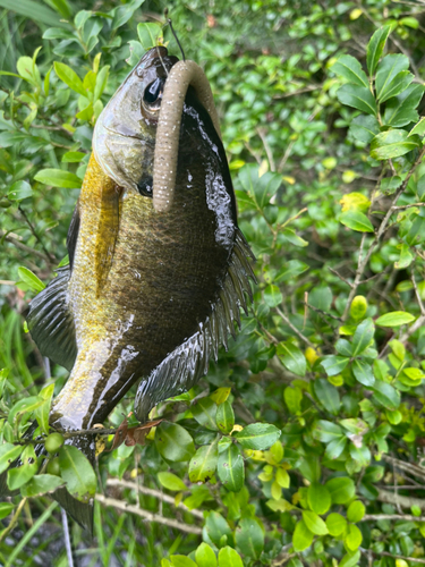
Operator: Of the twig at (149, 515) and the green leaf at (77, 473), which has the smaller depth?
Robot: the green leaf
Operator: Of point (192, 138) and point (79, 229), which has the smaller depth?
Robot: point (192, 138)
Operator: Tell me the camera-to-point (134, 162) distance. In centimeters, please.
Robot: 20.0 cm
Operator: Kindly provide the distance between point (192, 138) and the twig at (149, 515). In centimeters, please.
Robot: 22.9 cm
